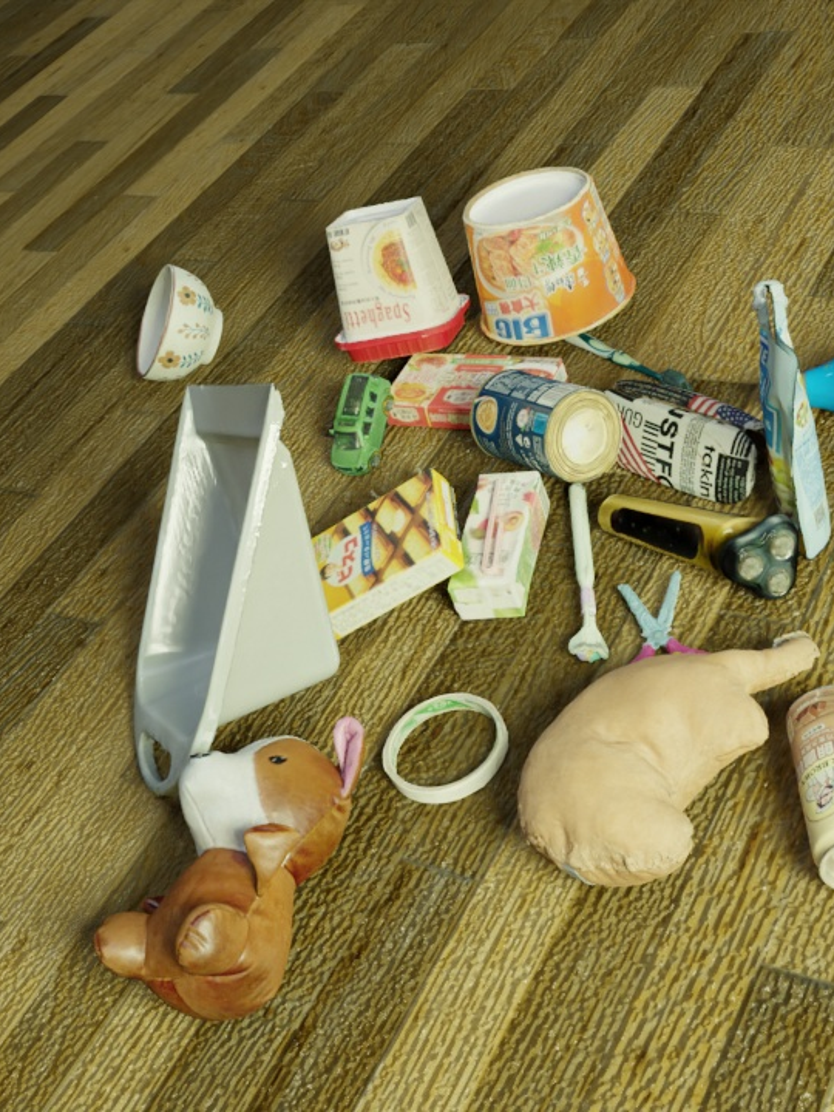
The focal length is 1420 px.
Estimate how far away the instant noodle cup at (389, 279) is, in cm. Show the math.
Edge pixels: (397, 200), (397, 357)
Real size ≈ 14.5 cm
Size in the image = 357 - 200 = 157 px
Distance from the camera = focal length × real size / size in the image = 1420 × 14.5 / 157 = 131.1 cm
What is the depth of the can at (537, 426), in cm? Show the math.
Edge pixels: (475, 398), (619, 449)
Real size ≈ 12.1 cm
Size in the image = √((619 - 475)² + (449 - 398)²) = 153 px
Distance from the camera = focal length × real size / size in the image = 1420 × 12.1 / 153 = 112.3 cm
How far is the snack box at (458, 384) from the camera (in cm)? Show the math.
Edge pixels: (398, 373), (566, 379)
Real size ≈ 14.8 cm
Size in the image = √((566 - 398)² + (379 - 373)²) = 168 px
Distance from the camera = focal length × real size / size in the image = 1420 × 14.8 / 168 = 125.1 cm
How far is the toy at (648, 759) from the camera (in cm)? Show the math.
Edge pixels: (791, 633), (618, 886)
Real size ≈ 19.2 cm
Size in the image = √((791 - 618)² + (886 - 633)²) = 306 px
Distance from the camera = focal length × real size / size in the image = 1420 × 19.2 / 306 = 89.1 cm
